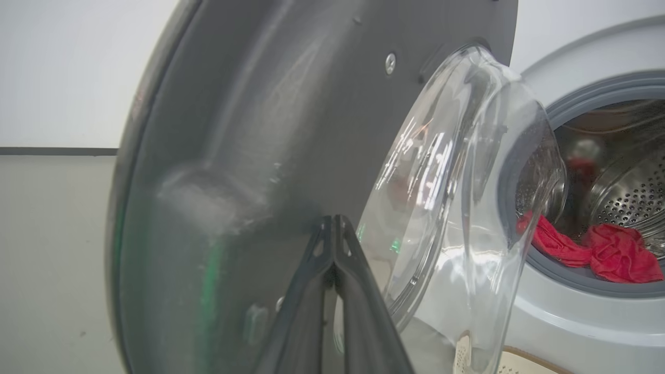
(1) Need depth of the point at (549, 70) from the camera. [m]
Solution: Around 0.350m.
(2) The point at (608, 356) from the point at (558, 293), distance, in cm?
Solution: Around 12.9cm.
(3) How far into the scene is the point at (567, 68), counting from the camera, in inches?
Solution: Around 13.3in.
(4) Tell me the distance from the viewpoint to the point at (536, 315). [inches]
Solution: Around 18.2in.
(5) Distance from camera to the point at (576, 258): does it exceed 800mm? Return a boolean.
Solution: False
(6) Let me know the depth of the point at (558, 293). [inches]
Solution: Around 17.5in.
